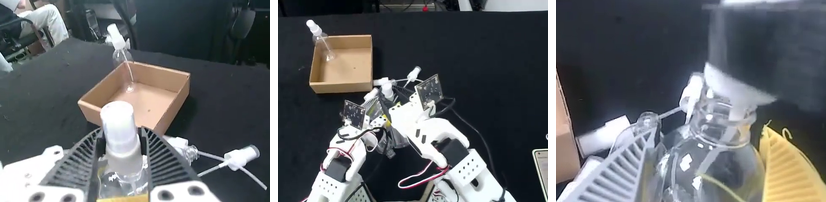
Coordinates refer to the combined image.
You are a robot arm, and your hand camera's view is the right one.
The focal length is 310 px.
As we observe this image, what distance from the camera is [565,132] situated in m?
0.23

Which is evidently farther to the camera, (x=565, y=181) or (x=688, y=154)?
(x=565, y=181)

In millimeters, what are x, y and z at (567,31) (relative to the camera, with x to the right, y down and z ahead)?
(-172, -97, 438)

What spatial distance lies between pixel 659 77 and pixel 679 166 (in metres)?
0.27

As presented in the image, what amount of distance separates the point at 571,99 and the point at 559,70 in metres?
0.06

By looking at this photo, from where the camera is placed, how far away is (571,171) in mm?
254

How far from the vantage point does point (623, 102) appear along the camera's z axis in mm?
334

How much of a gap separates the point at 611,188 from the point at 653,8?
46.4 centimetres

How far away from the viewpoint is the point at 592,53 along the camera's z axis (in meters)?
0.40

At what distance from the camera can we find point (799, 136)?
0.32 meters

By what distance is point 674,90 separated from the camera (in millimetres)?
357

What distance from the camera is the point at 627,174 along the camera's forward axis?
0.10 metres

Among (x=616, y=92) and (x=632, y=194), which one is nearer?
(x=632, y=194)

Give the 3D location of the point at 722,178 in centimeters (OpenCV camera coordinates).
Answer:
(1.1, 2.7, 10.7)

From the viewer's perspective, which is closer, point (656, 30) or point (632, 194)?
point (632, 194)

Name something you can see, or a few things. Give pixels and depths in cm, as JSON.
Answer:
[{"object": "bottle", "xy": [714, 173], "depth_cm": 10.6}]

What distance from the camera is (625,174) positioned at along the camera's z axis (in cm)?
9.7
